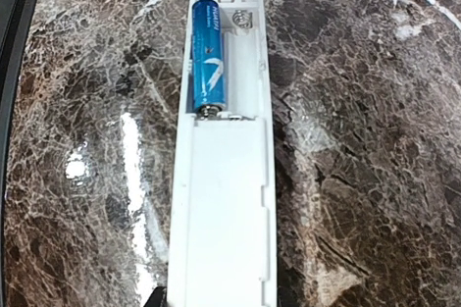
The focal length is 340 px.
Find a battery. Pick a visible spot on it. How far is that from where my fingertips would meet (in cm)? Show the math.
Where the fingertips would meet: at (221, 303), depth: about 9.4 cm
Battery: at (208, 68), depth: about 10.7 cm
Forward = object depth - fingertip depth = 10.7 - 9.4 = 1.3 cm
Right of the fingertips: about -0.4 cm
Down from the fingertips: about -7.3 cm
Straight-line distance = sqrt(forward^2 + right^2 + down^2) = sqrt(1.3^2 + (-0.4)^2 + (-7.3)^2) = 7.4 cm
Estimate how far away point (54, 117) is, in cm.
13.9
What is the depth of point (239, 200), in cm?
9.1
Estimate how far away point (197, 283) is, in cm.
8.1
